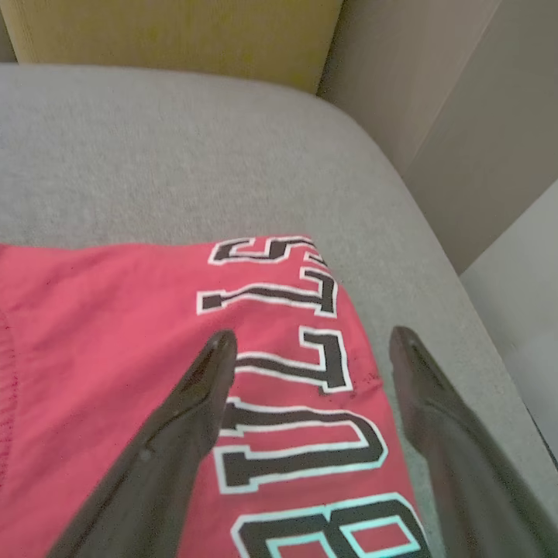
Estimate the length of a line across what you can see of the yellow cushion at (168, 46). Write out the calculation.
Real size ≈ 29.0 cm
Opposite edges: (14, 46), (328, 46)
Size in the image = 328 - 14 = 314 px
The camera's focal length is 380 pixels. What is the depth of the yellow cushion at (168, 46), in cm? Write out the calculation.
Depth = focal length × real size / size in the image = 380 × 29.0 / 314 = 35.1 cm
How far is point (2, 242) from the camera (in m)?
0.17
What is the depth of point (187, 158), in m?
0.23
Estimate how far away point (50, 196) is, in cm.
19.0
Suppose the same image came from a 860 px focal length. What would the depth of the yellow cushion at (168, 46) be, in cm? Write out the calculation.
Depth = focal length × real size / size in the image = 860 × 29.0 / 314 = 79.4 cm
